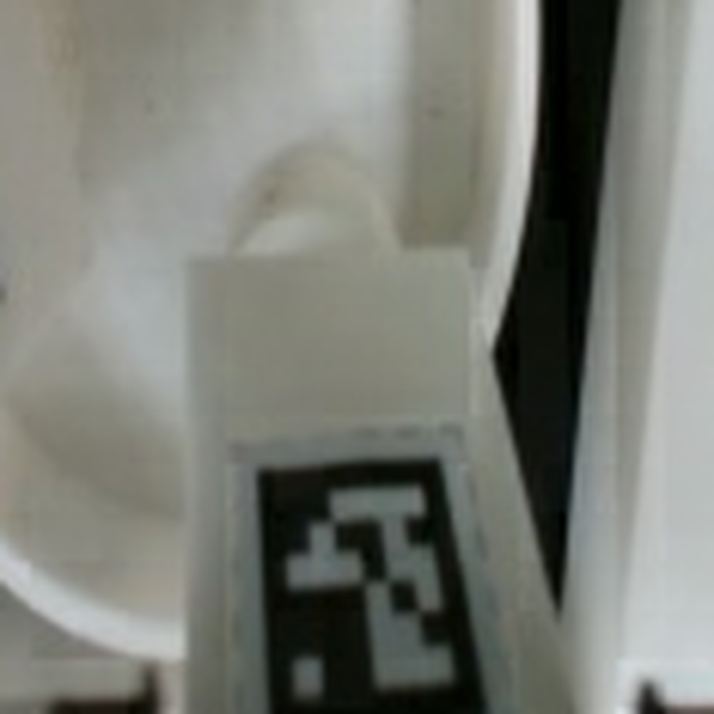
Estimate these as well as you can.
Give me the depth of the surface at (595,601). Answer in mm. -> 153mm
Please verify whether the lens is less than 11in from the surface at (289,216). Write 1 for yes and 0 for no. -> 1
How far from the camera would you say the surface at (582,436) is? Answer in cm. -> 16.3cm
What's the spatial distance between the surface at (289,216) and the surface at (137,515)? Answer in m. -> 0.042m
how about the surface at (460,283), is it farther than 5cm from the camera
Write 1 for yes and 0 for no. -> 1
